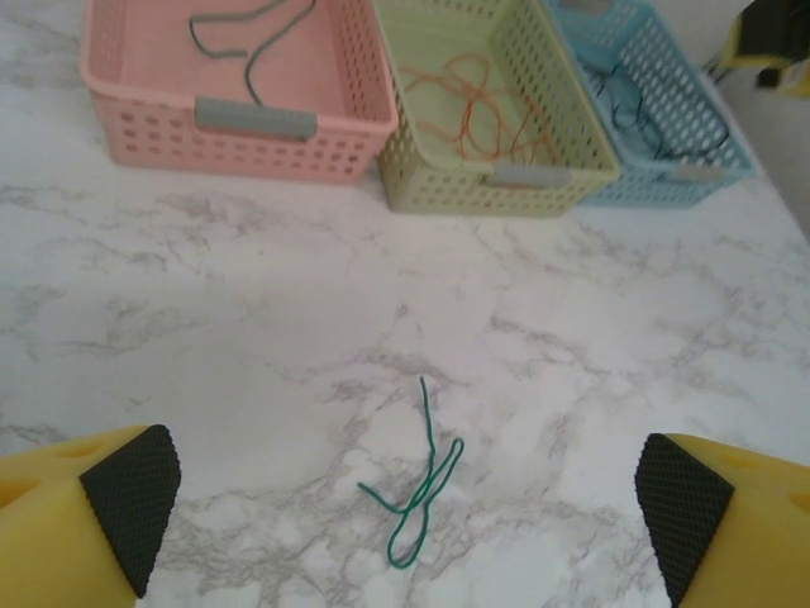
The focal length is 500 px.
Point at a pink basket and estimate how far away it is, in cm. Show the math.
Location: (175, 108)
Edge pixels: (93, 91), (391, 91)
Size in pixels = 391 - 93 = 298 px
True size: about 20.5 cm
Distance from the camera = focal length * true size / size in pixels = 500 * 20.5 / 298 = 34.4 cm
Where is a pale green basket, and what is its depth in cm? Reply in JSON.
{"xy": [425, 32], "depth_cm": 57.4}
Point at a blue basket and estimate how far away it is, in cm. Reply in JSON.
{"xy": [679, 148], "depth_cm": 61.7}
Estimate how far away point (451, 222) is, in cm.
46.1
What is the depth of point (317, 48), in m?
0.50
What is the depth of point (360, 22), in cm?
44.8
